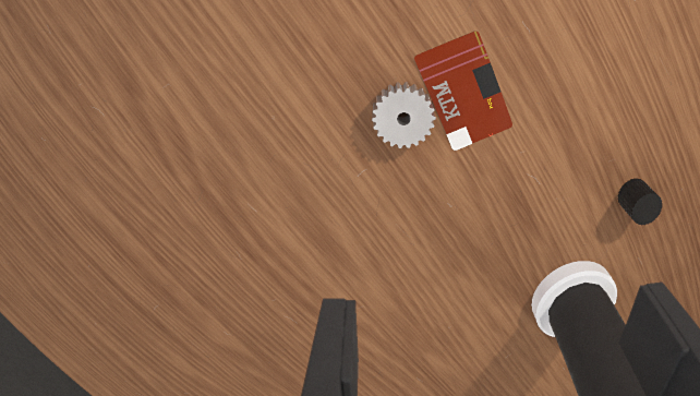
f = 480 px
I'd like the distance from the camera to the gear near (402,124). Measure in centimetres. Roughly 36.0 cm from the viewpoint.
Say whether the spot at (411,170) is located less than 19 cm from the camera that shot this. no
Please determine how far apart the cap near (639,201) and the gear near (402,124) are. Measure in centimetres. Somewhere around 22.0 cm.
